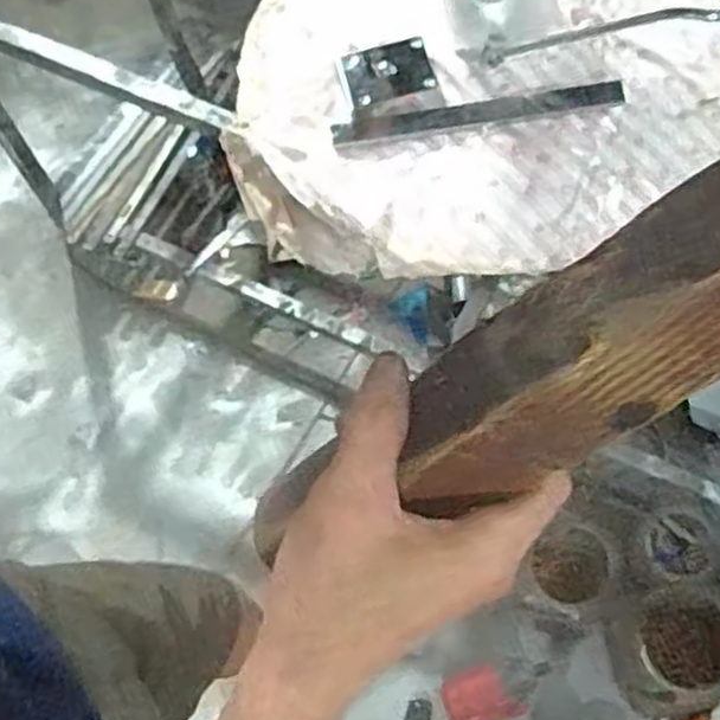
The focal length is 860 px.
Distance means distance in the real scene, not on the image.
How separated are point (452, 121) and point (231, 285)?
67.8 centimetres

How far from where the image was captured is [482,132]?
1014 millimetres

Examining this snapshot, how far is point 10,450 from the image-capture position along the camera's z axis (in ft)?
5.317

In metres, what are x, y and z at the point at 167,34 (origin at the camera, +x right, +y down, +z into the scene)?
(-0.418, -0.709, 1.908)

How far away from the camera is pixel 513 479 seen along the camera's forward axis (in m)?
0.314

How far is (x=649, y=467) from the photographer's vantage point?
1407mm

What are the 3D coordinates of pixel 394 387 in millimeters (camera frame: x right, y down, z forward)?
(13, 10, 319)

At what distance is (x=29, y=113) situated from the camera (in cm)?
199.1

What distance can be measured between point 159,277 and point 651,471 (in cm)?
101.3

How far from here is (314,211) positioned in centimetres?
107.3

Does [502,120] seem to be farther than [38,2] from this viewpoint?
No

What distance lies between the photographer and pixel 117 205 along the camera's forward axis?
168.9 centimetres

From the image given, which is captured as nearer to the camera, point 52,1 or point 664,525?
point 664,525

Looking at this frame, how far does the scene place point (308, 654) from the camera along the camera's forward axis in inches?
11.95

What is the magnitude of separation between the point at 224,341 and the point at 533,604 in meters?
0.782

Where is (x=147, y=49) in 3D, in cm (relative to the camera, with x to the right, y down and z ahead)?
(-49.0, -71.9, 202.5)

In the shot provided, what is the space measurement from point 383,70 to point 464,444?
820 millimetres

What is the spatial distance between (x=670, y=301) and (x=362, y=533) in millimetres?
129

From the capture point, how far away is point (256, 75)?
112.1cm

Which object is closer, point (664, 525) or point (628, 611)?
point (628, 611)

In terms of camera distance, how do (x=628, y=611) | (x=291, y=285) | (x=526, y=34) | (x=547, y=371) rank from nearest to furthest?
(x=547, y=371), (x=526, y=34), (x=628, y=611), (x=291, y=285)

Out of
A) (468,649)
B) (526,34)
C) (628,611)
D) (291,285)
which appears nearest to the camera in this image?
(526,34)

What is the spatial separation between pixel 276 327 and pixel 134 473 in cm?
37.5
